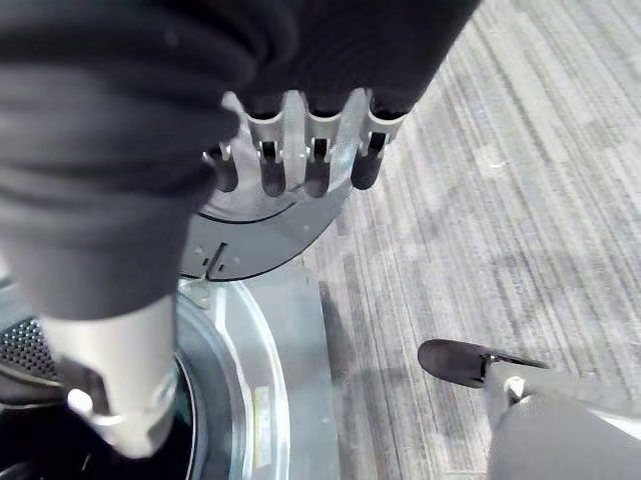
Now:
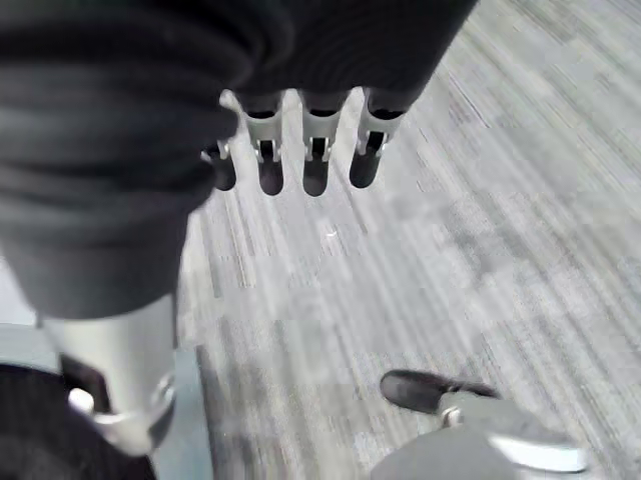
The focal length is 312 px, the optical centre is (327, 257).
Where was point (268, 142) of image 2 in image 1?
on the gripper
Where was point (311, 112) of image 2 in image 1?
on the gripper
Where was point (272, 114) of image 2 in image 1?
on the gripper
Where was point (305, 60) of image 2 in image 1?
on the gripper
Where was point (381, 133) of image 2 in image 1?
on the gripper
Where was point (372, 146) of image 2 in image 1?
on the gripper
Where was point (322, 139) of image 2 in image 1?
on the gripper
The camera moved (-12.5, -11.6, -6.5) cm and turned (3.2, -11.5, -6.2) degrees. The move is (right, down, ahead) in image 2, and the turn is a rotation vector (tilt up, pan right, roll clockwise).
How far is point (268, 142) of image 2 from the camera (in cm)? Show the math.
In image 1: it moves with the camera, so can't triangulate
Estimated depth ≈ 14.8 cm
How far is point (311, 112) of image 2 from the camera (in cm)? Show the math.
In image 1: it moves with the camera, so can't triangulate
Estimated depth ≈ 14.1 cm
